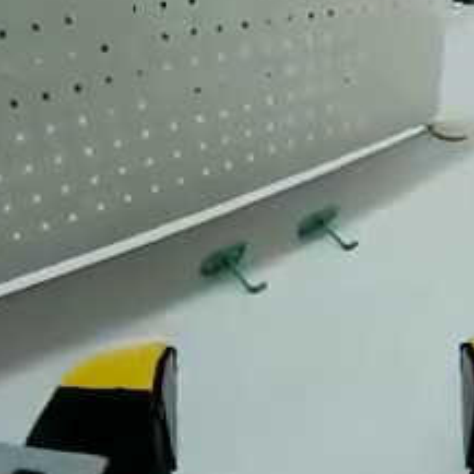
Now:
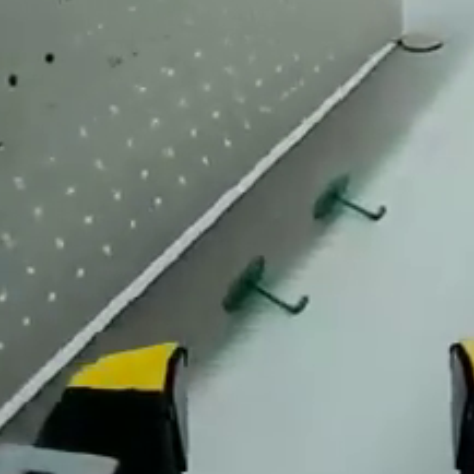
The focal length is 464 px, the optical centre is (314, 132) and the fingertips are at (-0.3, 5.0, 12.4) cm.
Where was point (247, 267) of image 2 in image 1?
[229, 247]
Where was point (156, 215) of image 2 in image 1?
[174, 191]
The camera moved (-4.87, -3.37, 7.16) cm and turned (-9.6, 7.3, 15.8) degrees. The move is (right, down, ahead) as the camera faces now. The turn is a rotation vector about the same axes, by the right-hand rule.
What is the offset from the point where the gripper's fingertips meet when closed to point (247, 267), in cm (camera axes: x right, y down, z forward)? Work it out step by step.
Same point in image 1: (229, 247)
Lens distortion: small
Without the rotation = (229, 247) rotated by (9.6, -7.3, -15.8) degrees = (195, 197)
Disparity in y = 197 - 267 = -70 px
Pixels from centre = 197 - 132 = 65 px
Depth = (focal length * move down - pixels from centre * move ahead) / disparity = (464 * (-3.37) - 65 * 7.16) / (-70) = (-1563.68 - 465.4) / (-70) = -2029.08 / (-70) = 29.0 cm
Right of the camera: about -4.3 cm
Down from the camera: about 8.7 cm
From the fingertips = (right, down, depth) - fingertips = (-4.3, 8.7, 29.0) - (-0.3, 5.0, 12.4) = (-4.0, 3.7, 16.6) cm
Would closing now pinch that exact spot? no
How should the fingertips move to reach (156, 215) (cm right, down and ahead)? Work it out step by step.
Same point in image 1: (174, 191)
Lens distortion: small
Without the rotation = (174, 191) rotated by (9.6, -7.3, -15.8) degrees = (121, 160)
Disparity in y = 160 - 215 = -55 px
Pixels from centre = 160 - 132 = 28 px
Depth = (focal length * move down - pixels from centre * move ahead) / disparity = (464 * (-3.37) - 28 * 7.16) / (-55) = (-1563.68 - 200.48) / (-55) = -1764.16 / (-55) = 32.1 cm
Right of the camera: about -11.5 cm
Down from the camera: about 6.0 cm
From the fingertips = (right, down, depth) - fingertips = (-11.5, 6.0, 32.1) - (-0.3, 5.0, 12.4) = (-11.2, 1.0, 19.7) cm
Would closing now pinch that exact spot? no
